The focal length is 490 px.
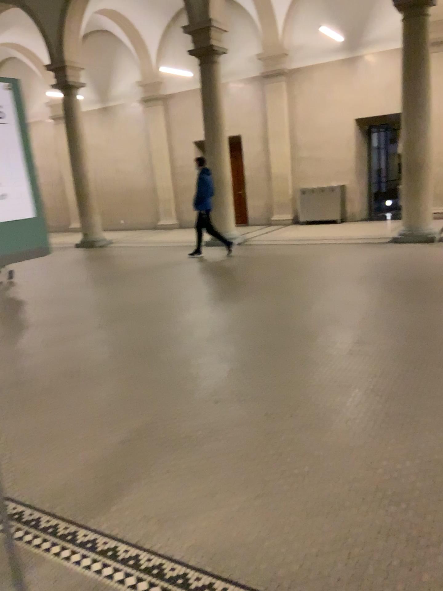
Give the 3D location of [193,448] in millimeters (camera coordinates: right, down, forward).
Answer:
(-157, 937, 2912)

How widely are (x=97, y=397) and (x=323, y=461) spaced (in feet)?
6.05

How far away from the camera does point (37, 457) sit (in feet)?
9.74

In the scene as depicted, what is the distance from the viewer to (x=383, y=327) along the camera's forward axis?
4625mm

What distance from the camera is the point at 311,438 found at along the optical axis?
114 inches

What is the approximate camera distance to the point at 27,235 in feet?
3.70

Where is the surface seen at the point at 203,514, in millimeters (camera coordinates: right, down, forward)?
(-82, 1065, 2330)

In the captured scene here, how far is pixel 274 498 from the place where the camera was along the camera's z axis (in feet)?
7.86

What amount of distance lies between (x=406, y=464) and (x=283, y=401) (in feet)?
3.24

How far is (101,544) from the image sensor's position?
2.20 metres

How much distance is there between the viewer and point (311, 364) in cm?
397

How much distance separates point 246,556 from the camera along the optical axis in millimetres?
2053

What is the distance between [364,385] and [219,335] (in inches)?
67.4

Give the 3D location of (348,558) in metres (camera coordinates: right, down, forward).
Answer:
(0.52, 1.09, 2.00)

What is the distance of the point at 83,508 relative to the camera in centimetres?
246

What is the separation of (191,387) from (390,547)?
1.97 metres

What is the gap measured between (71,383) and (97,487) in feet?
5.13
